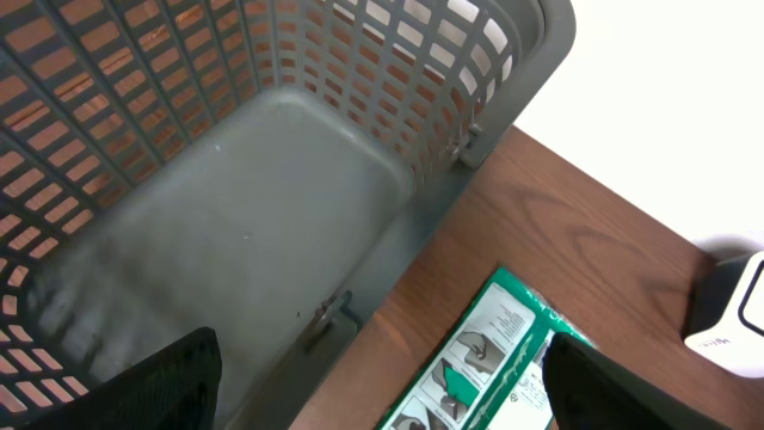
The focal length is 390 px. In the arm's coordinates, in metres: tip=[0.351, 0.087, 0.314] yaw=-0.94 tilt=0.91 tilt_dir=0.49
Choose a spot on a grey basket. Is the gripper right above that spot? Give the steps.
Grey basket: at (364, 94)
Where the gripper would land: (323, 387)
Gap right in the picture ≈ 0.018 m
Gap up in the picture ≈ 0.299 m
Picture right, in the arm's axes = (cos(yaw), sin(yaw)) = (cos(-0.94), sin(-0.94)) = (0.590, -0.808)
Picture up, in the arm's axes = (-sin(yaw), cos(yaw)) = (0.808, 0.590)
Move = gap right * picture right + gap up * picture up = 0.018 * (0.590, -0.808) + 0.299 * (0.808, 0.590) = (0.252, 0.162) m
Goal = tip + move = (0.351, 0.087) + (0.252, 0.162) = (0.603, 0.249) m
Distance to move = sqrt(0.252^2 + 0.162^2) = 0.300 m
Lined up (within 0.02 m)? 0.300 >= 0.02, so no
